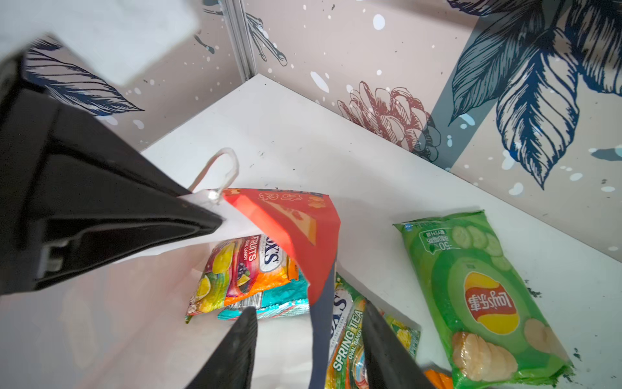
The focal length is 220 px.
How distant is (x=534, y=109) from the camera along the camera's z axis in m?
0.336

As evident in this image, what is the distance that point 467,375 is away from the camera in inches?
10.45

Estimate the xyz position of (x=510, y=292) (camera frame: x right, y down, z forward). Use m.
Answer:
(0.293, 0.139, 0.319)

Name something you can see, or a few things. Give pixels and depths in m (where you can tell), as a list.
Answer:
- teal pack (285, 303): 0.291 m
- green chip bag (481, 292): 0.309 m
- paper bag (303, 229)

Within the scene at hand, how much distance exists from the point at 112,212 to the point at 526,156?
0.544 m

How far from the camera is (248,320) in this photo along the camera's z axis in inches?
3.26

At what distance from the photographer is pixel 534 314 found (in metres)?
0.304

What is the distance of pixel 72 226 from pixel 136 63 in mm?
589

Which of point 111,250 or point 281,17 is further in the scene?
point 281,17

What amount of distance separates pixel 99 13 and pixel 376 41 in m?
0.530

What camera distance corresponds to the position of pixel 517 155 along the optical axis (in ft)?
1.273

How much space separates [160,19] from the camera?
486mm

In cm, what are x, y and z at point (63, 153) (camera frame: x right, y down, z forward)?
(-8.9, -1.3, 7.8)

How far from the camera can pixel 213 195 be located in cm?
11.4

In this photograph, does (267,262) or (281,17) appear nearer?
(267,262)

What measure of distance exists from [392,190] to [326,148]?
0.569 ft

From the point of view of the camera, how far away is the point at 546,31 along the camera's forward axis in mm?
283

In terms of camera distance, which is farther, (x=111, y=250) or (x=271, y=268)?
(x=271, y=268)
